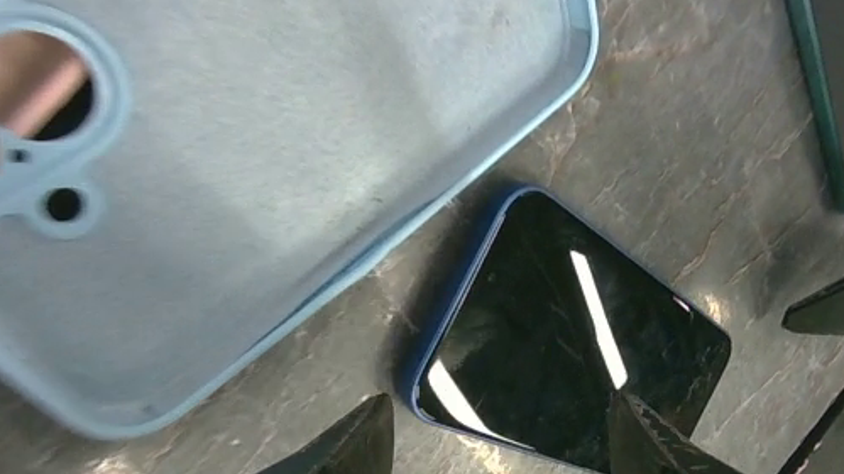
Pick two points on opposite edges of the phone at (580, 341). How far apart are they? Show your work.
Physical size ≈ 6.8 cm
Edge pixels: (521, 449), (627, 258)
Apparent size = sqrt((627 - 521)^2 + (449 - 258)^2) = 218 px
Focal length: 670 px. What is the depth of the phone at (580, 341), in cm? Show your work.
Distance from the camera = focal length * physical size / apparent size = 670 * 6.8 / 218 = 20.9 cm
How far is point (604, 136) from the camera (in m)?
0.203
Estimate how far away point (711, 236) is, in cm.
25.3
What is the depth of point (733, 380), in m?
0.298
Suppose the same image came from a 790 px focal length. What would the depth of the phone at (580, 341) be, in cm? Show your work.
Distance from the camera = focal length * physical size / apparent size = 790 * 6.8 / 218 = 24.6 cm
